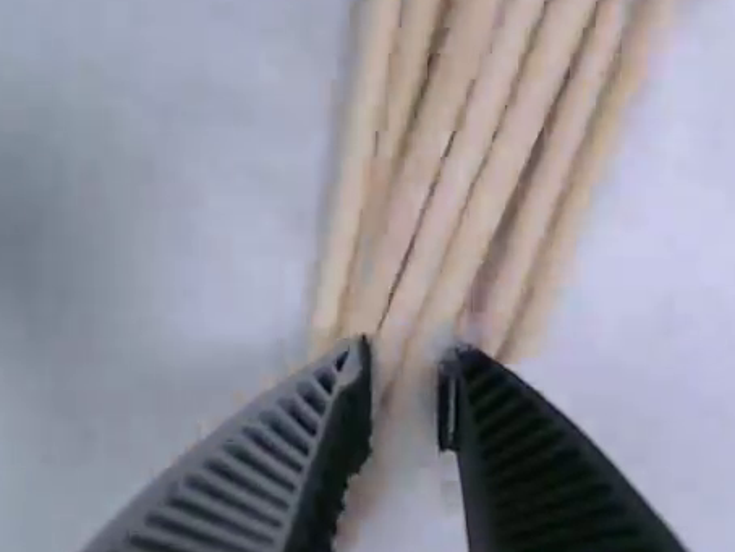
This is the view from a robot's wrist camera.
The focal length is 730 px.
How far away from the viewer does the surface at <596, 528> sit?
3.5 inches.
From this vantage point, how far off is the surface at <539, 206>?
5.1 inches.
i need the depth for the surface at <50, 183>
5.4 inches.
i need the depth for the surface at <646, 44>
4.6 inches.
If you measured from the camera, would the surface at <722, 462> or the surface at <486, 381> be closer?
The surface at <486, 381>.
